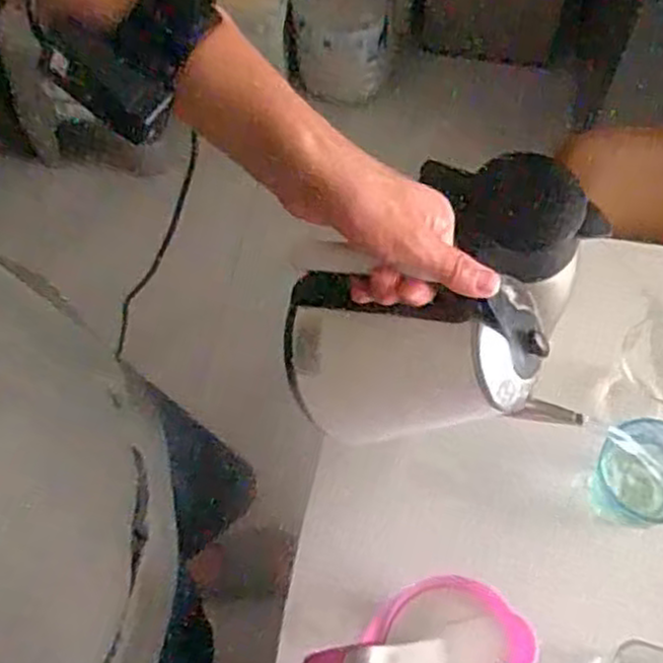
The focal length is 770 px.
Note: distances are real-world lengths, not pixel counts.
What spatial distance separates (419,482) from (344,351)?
0.849 ft

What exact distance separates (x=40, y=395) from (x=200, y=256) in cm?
18.5

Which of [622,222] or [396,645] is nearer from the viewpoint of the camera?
[396,645]

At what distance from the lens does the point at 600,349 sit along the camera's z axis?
0.76 m

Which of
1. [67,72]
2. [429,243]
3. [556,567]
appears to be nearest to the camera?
[67,72]

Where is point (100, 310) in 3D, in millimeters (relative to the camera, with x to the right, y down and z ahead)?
(-164, -15, 553)

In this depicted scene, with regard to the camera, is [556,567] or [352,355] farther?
[556,567]

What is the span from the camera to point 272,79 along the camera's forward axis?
42.6 cm

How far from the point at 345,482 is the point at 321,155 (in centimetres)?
41.4

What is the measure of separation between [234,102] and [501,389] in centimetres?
25.0

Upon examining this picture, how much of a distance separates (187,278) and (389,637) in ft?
0.90

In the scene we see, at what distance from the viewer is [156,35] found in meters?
0.41

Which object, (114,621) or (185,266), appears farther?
(185,266)

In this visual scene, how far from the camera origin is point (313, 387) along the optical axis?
565 mm

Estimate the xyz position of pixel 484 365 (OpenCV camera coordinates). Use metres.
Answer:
(0.101, 0.023, 0.508)

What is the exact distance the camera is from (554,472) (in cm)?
73.7

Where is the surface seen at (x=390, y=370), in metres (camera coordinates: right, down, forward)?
(0.042, 0.028, 0.547)

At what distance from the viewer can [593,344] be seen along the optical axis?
2.497 ft

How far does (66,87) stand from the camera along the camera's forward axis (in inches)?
15.98

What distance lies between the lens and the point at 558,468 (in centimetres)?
73.7

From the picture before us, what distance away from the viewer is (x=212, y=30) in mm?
420

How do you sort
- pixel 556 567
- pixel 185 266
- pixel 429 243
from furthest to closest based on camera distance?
pixel 556 567
pixel 185 266
pixel 429 243

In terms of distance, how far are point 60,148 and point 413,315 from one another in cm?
23.9
